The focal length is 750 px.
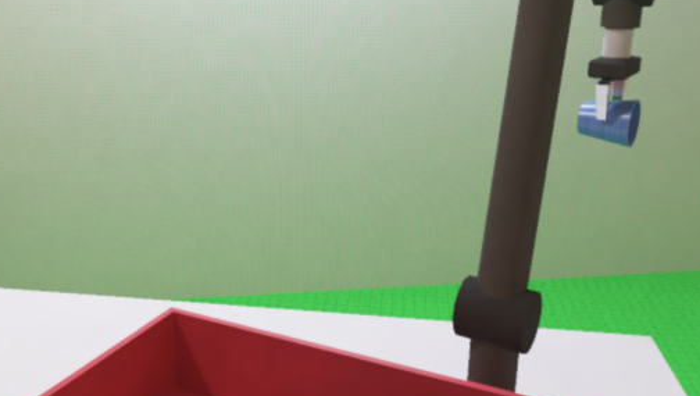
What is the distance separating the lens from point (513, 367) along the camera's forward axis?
2.989 feet

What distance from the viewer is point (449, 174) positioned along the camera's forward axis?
9.591ft

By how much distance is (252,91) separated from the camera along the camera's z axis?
2669mm

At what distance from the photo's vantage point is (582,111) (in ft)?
4.17
